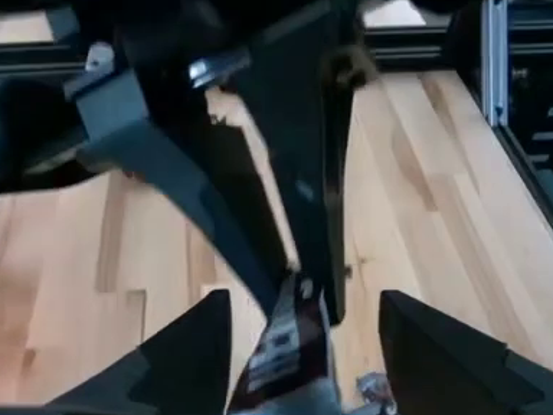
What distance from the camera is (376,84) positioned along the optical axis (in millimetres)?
564

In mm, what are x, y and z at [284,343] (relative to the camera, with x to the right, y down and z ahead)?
(2, 32, 109)

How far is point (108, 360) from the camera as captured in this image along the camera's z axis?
33.2cm

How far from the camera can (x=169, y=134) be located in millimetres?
122

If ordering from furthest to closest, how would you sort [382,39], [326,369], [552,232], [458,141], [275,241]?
[382,39]
[458,141]
[552,232]
[275,241]
[326,369]

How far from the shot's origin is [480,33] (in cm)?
53.9

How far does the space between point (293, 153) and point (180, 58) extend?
0.129 ft

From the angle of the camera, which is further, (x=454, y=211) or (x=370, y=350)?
(x=454, y=211)

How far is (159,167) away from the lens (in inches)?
4.98

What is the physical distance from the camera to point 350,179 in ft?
1.51

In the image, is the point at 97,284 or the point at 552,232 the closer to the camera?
the point at 97,284

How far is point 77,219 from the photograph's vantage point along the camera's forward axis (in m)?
0.41

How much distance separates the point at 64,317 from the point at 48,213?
0.11 m

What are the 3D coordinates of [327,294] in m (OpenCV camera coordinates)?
(0.014, 0.024, 0.130)

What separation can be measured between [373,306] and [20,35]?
1.845 ft

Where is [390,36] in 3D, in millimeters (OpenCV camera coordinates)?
(145, -217, 605)

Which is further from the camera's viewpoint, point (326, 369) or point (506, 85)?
point (506, 85)

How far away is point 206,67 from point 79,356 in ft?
0.92

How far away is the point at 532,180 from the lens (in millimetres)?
468

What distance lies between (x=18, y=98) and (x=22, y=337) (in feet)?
0.88

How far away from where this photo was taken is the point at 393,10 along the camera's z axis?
0.68 meters

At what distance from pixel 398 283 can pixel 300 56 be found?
1.010 feet

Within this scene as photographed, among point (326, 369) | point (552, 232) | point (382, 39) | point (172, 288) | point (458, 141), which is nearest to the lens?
point (326, 369)
